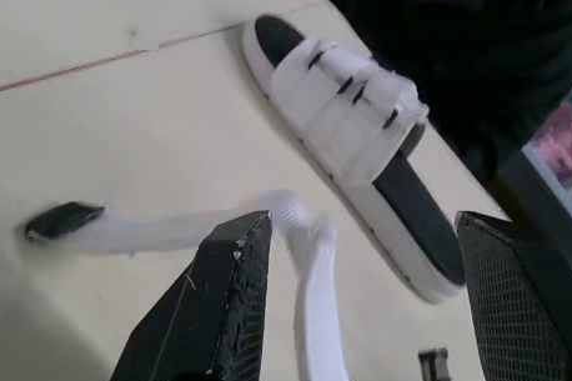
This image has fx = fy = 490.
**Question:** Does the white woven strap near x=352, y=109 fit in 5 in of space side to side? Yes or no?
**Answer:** yes

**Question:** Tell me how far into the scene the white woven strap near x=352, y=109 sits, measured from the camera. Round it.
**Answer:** about 36 cm

